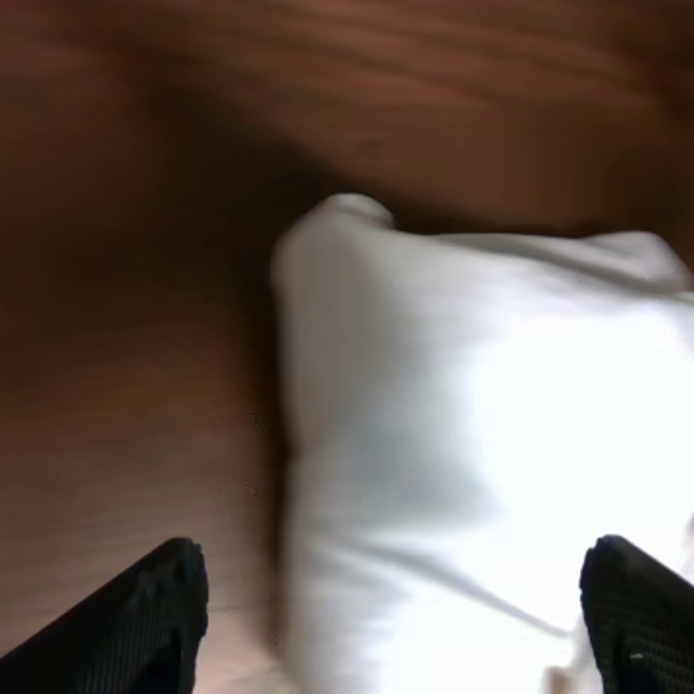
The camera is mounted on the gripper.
**Question:** Is the pointing axis of your fingers within 0.03 m of the white cloth at pixel (540, 403)?
**Answer:** no

**Question:** Checking: how far is the white cloth at pixel (540, 403) from my camera right now?
**Answer:** 0.175 m

